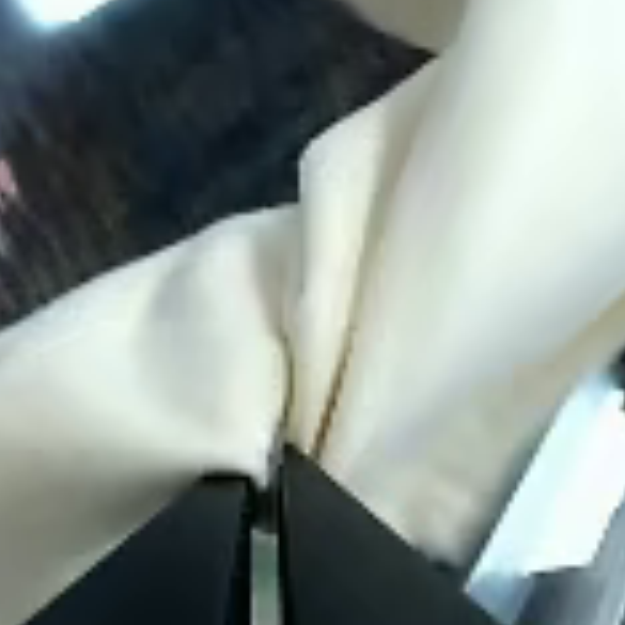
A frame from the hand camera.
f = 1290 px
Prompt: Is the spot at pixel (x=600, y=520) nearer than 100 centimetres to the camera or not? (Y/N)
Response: Y

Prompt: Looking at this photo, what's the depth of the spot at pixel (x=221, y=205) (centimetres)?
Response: That's 69 centimetres.

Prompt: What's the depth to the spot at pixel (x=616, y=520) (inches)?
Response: The depth is 34 inches.

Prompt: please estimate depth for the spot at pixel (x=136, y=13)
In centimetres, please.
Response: Somewhere near 69 centimetres.

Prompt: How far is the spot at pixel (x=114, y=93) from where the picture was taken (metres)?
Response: Roughly 0.66 metres.

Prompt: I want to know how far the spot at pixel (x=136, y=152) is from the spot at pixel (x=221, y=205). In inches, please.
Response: It's about 2 inches.

